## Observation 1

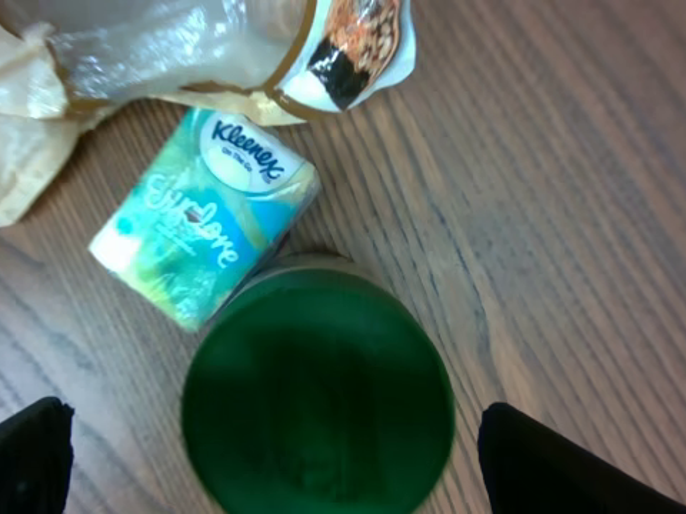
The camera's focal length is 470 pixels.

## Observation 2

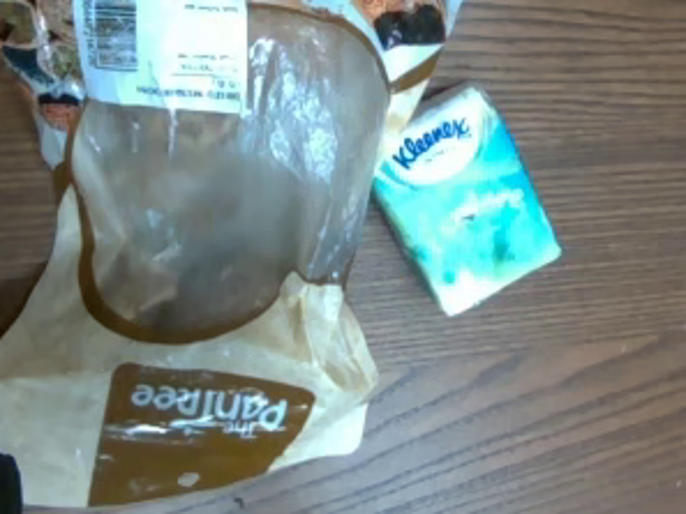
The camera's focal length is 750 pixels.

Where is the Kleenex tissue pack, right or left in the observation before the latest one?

left

